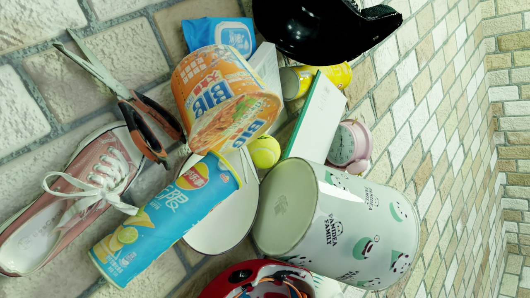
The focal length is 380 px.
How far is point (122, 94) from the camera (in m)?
0.508
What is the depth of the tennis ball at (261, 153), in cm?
71.4
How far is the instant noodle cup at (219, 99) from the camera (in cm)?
57.2
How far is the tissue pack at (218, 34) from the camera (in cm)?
64.6
